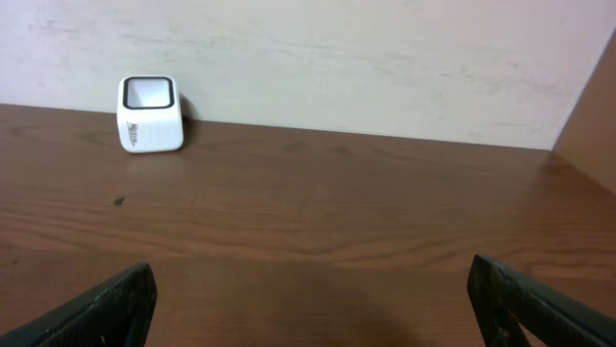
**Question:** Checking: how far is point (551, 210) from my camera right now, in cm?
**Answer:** Roughly 44.3 cm from the viewpoint.

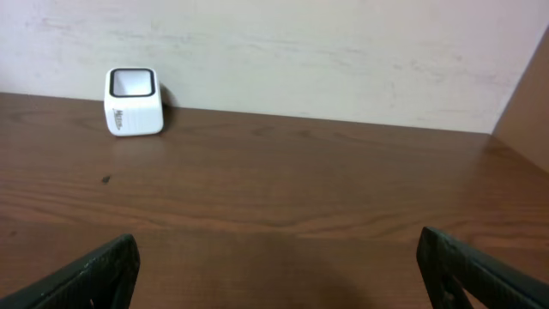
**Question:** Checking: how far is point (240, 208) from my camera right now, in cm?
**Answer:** Roughly 34.8 cm from the viewpoint.

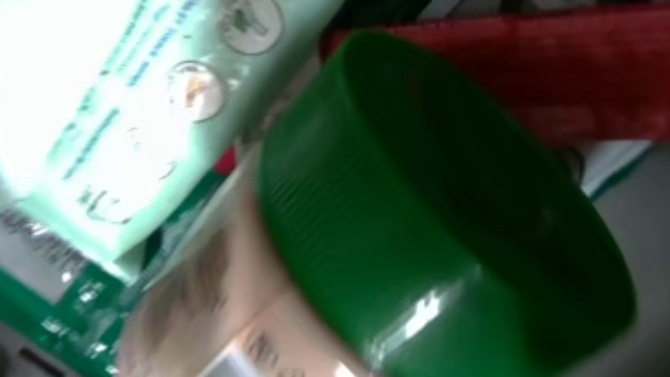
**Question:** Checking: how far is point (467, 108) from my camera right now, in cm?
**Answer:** Roughly 10.6 cm from the viewpoint.

